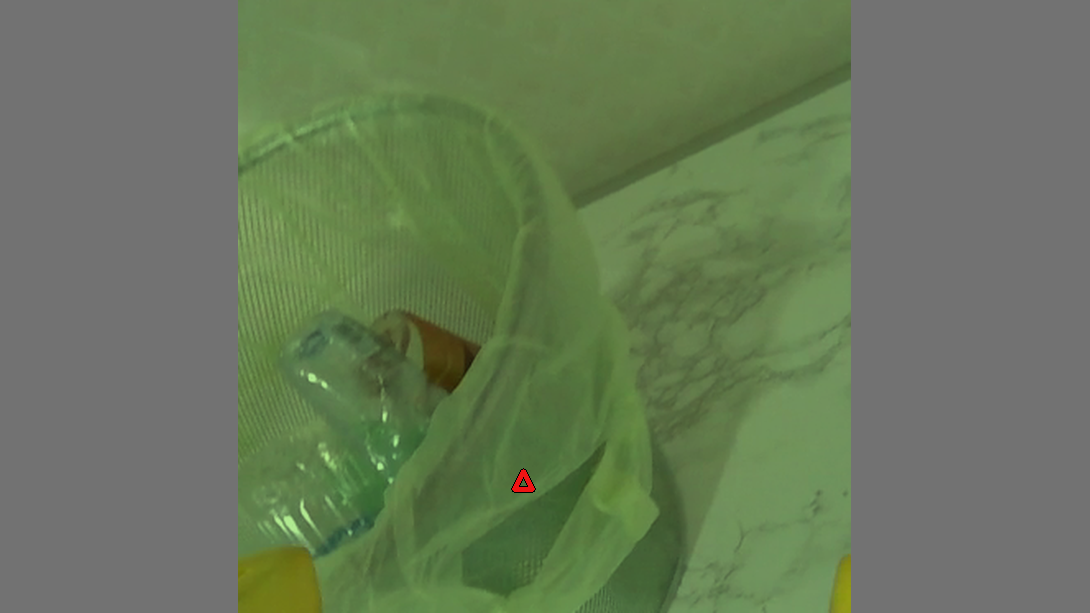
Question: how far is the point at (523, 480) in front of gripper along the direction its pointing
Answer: around 9 centimeters

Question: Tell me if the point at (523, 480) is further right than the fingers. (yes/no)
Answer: no

